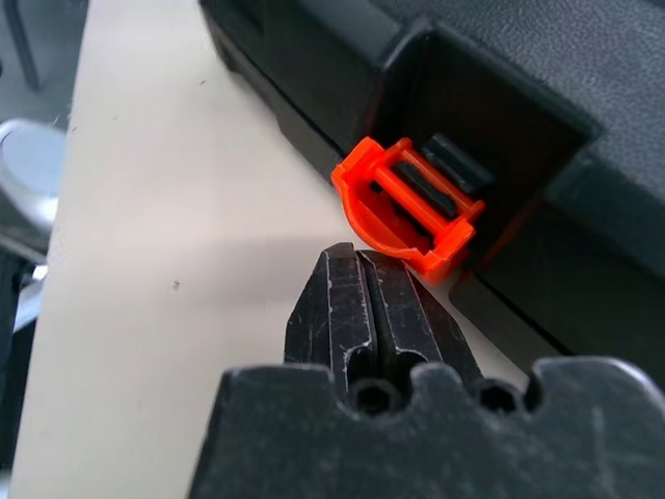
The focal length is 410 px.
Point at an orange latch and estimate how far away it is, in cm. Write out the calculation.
Location: (410, 209)
Edges: (371, 246), (436, 170)
Apparent span = √((436 − 371)² + (246 − 170)²) = 100 px
Real span ≈ 2.1 cm
Distance = focal length × real span / apparent span = 410 × 2.1 / 100 = 8.6 cm
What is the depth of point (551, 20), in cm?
8.0
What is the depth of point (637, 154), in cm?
6.7
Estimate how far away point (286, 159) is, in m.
0.148
